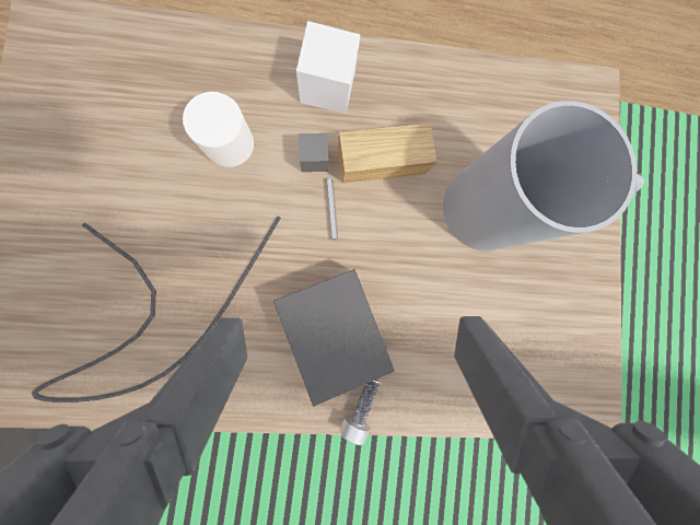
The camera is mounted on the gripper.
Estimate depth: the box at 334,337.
22.9cm

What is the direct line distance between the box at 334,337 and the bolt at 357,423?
7.5cm

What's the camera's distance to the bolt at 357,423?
24.0cm

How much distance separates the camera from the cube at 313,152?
24.6cm

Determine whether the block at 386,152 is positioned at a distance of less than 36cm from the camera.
Yes

